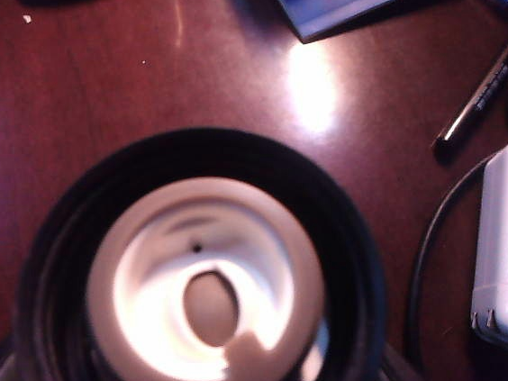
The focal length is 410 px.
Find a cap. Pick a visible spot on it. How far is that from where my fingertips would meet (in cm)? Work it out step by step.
Where the fingertips would meet: at (197, 326), depth ≈ 9.6 cm
Cap: at (203, 277), depth ≈ 7.5 cm
Ahead = object depth − fingertip depth = 7.5 − 9.6 = -2.1 cm
Right of the fingertips ≈ 0.3 cm
Down from the fingertips ≈ -1.7 cm
Distance = √(ahead² + right² + down²) = √((-2.1)² + 0.3² + (-1.7)²) = 2.7 cm
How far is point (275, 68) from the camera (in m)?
0.23
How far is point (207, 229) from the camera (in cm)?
7.7
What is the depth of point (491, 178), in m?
0.18
